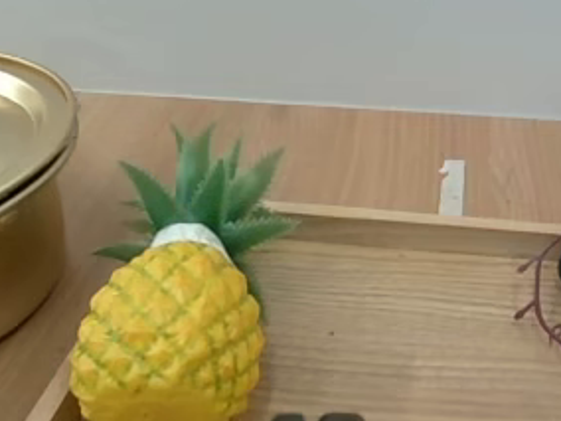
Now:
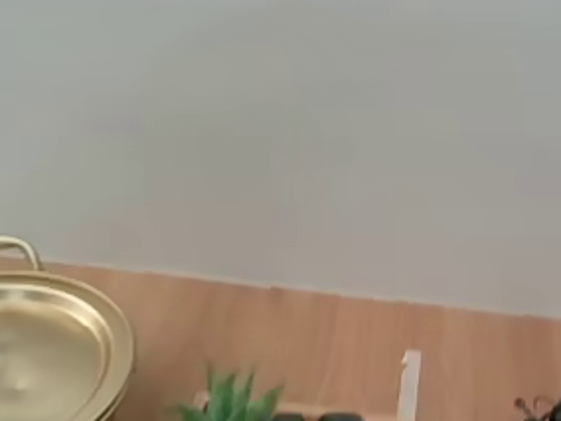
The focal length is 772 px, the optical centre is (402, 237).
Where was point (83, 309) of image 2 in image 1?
[10, 82]
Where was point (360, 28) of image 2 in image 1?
out of view
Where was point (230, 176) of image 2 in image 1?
out of view
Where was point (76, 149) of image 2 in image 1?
out of view
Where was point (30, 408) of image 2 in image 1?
out of view
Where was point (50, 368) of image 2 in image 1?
out of view
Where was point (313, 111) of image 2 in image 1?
out of view
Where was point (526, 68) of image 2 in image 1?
out of view
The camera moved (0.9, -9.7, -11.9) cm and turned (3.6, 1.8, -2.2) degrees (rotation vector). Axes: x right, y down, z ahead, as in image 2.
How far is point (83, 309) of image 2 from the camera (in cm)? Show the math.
In image 1: (10, 82)
Lens distortion: small
Corrected for the turn = (10, 82) rotated by (-3.6, -1.8, 2.2) degrees = (-11, 114)
Disparity in y = 114 - 309 = -195 px
Pixels from centre = 114 - 237 = -123 px
Depth = (focal length * move down - pixels from centre * move ahead) / disparity = (772 * (-9.7) - (-123) * (-11.9)) / (-195) = (-7488.4 - 1463.7) / (-195) = -8952.1 / (-195) = 45.9 cm
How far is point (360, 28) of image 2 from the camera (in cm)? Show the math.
In image 1: out of view, so can't triangulate
Depth ~ 49.1 cm
